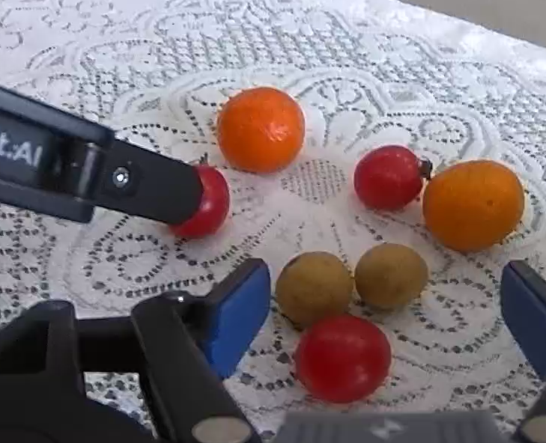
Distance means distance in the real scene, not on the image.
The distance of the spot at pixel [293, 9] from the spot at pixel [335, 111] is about 16.6 cm.
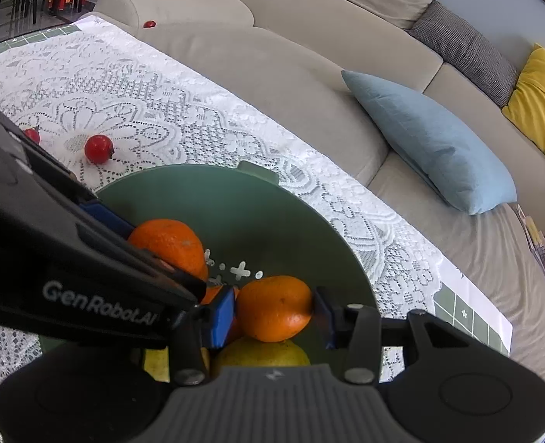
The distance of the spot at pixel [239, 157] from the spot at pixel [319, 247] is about 19.3 cm.
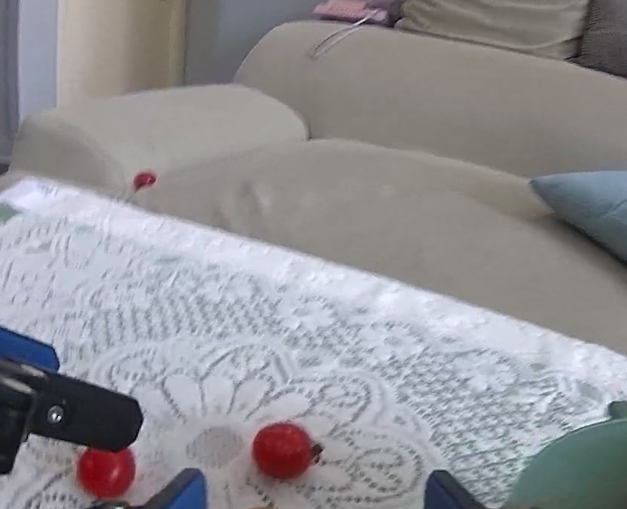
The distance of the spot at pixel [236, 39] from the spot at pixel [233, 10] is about 9.6 cm.
